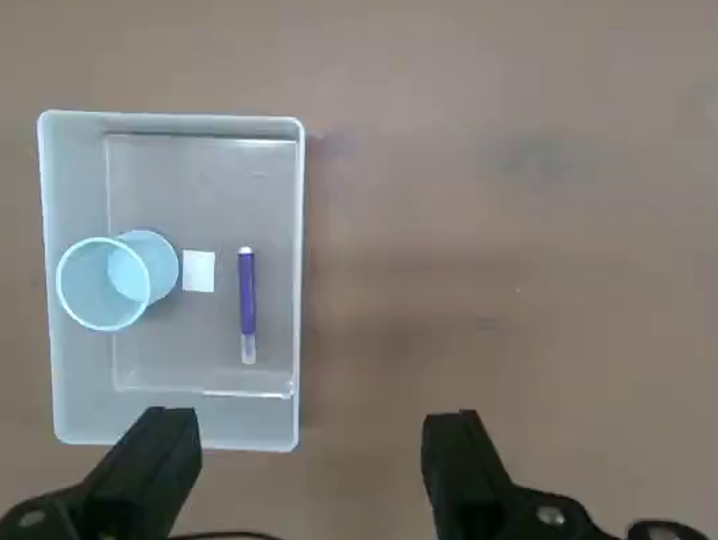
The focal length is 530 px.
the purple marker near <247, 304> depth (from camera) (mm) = 593
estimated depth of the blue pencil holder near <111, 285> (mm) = 586
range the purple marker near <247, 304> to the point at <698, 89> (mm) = 544
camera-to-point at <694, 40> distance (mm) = 553
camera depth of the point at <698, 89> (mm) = 563
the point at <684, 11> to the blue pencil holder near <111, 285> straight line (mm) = 686
